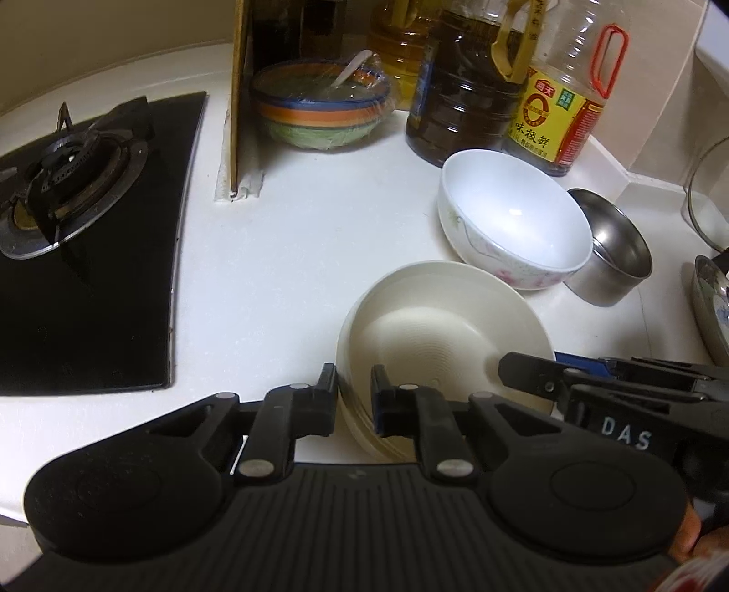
> I'd like the distance from the camera to the spot at pixel 284,79. Answer in cm. Number only.
31.9
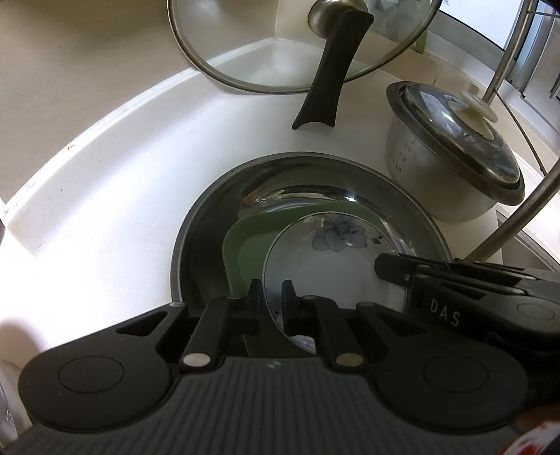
> I'd like the distance from the camera to the spot at pixel 305,377. Answer in cm. Number only.
5.4
